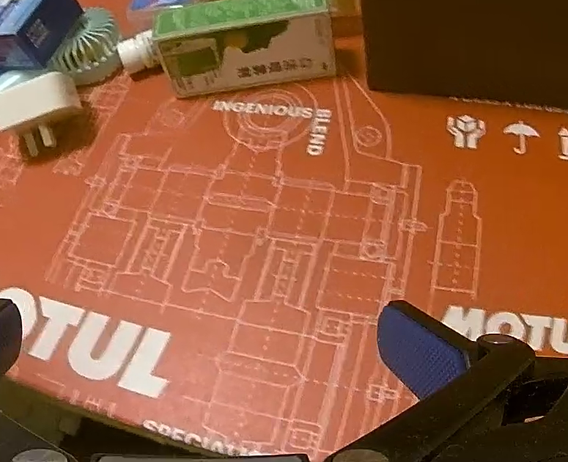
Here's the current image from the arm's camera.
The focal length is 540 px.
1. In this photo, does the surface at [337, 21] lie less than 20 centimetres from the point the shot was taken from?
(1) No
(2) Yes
(1) No
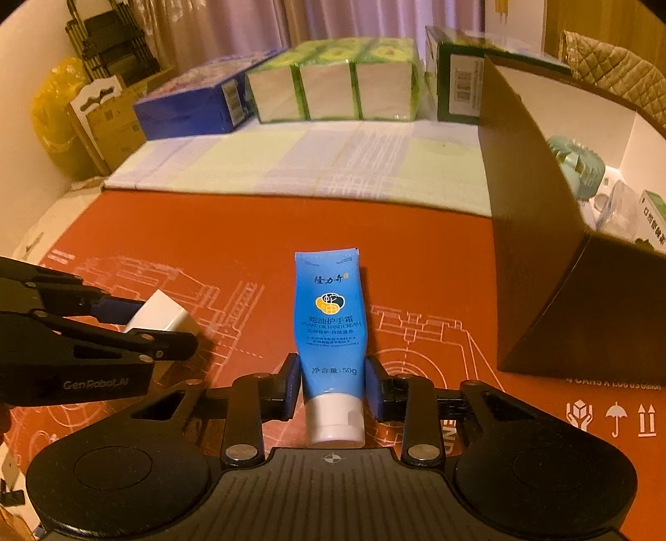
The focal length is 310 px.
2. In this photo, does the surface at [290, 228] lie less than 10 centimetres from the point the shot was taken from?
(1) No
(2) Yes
(1) No
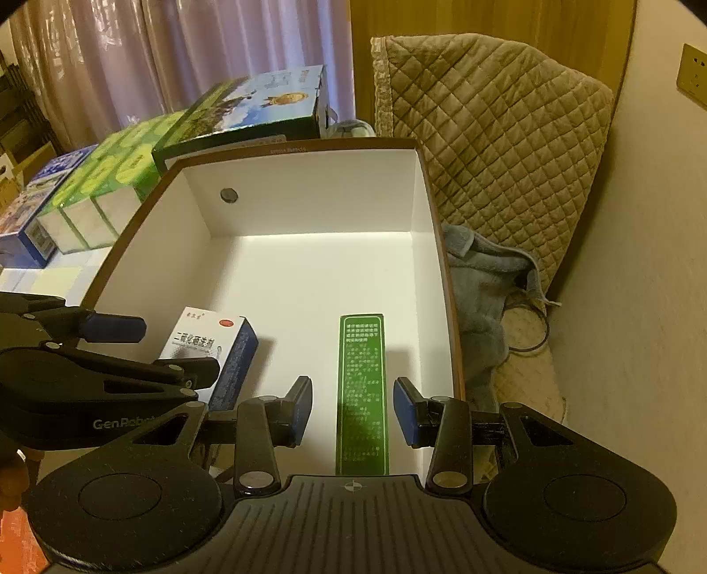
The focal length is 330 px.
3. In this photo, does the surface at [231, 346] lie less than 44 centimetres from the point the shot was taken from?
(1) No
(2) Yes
(2) Yes
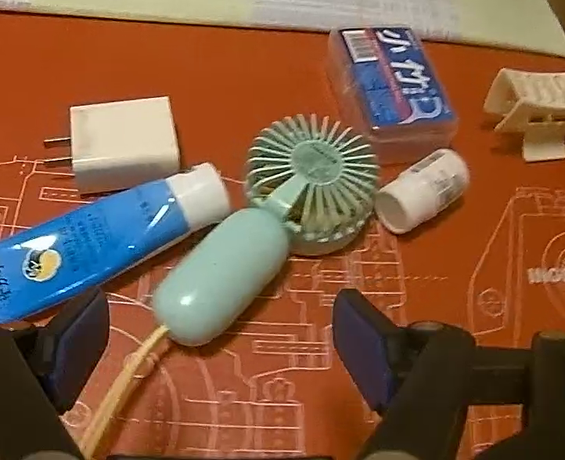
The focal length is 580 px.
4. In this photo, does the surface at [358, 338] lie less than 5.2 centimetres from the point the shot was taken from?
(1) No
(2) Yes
(1) No
